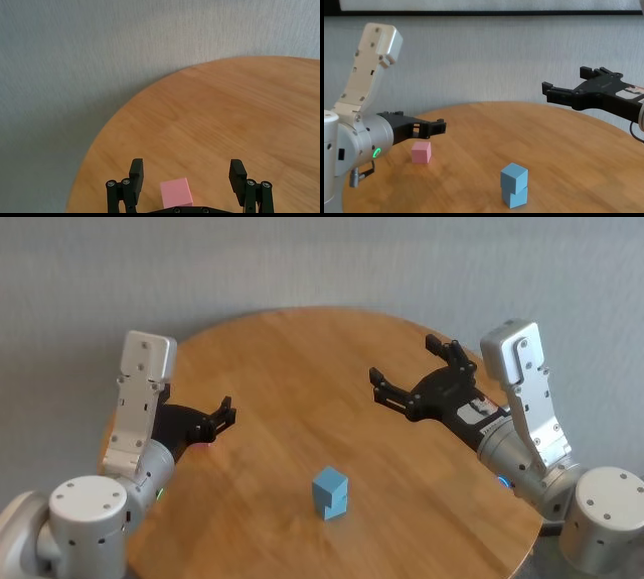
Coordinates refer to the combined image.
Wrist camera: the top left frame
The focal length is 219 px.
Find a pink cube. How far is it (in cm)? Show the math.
Position in the image: (176, 192)
Edge pixels: (162, 196), (190, 191)
Apparent size = √((190 − 162)² + (196 − 191)²) = 28 px
True size ≈ 3.0 cm
Distance = focal length × true size ÷ apparent size = 219 × 3.0 ÷ 28 = 23.5 cm
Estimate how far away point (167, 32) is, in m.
0.42
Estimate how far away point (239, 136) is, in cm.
31.9
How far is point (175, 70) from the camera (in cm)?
48.2
